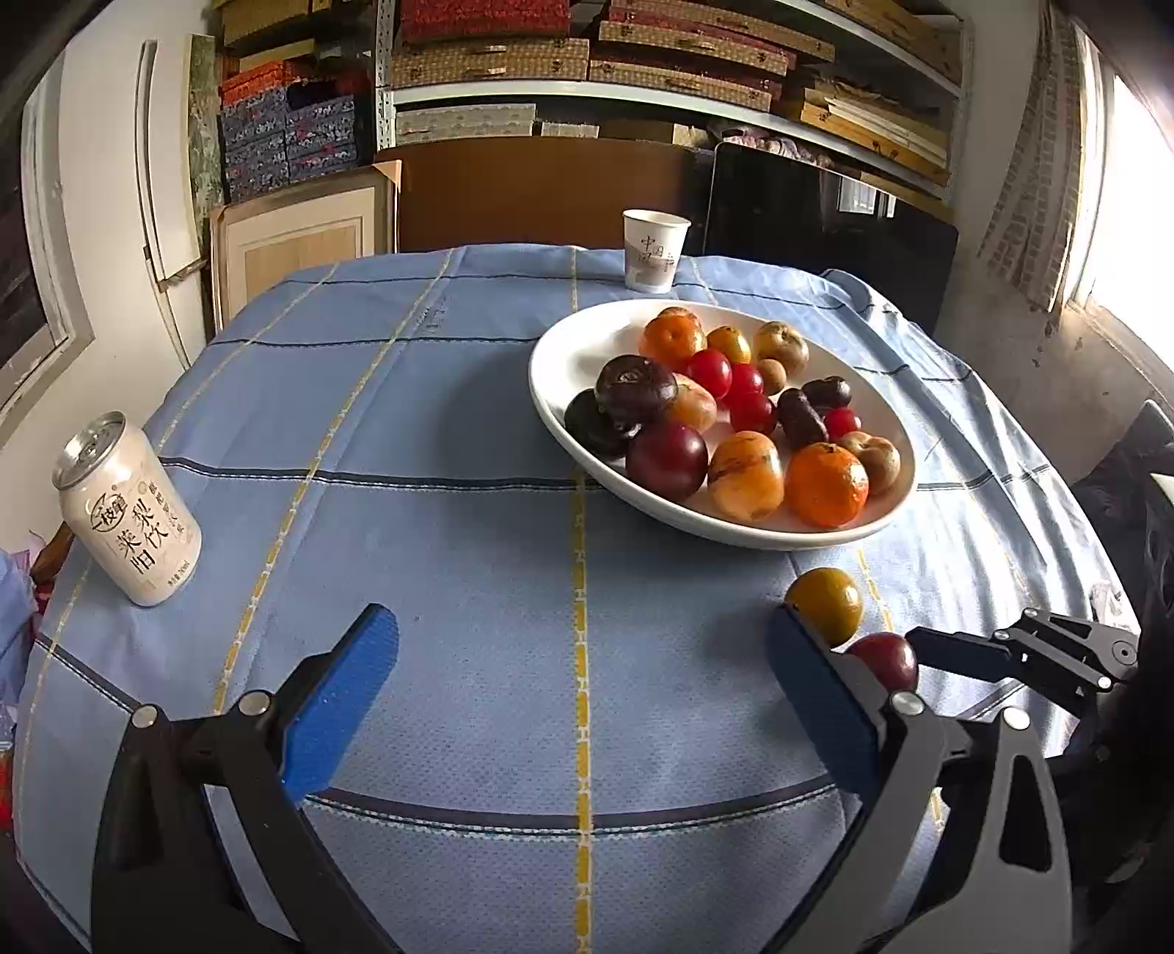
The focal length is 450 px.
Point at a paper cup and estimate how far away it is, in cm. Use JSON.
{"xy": [654, 236], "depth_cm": 41.1}
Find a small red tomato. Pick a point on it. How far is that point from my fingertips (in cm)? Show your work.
Where the fingertips would meet: pixel (580, 601), depth ≈ 13.1 cm
Small red tomato: pixel (706, 369), depth ≈ 26.5 cm
Ahead = object depth − fingertip depth = 26.5 − 13.1 = 13.4 cm
Right of the fingertips ≈ 7.8 cm
Down from the fingertips ≈ -10.5 cm
Distance = √(ahead² + right² + down²) = √(13.4² + 7.8² + (-10.5)²) = 18.7 cm
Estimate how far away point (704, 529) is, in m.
0.185
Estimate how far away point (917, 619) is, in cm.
18.8
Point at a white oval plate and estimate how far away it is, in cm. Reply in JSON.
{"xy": [569, 356], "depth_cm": 29.7}
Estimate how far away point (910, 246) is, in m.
1.045
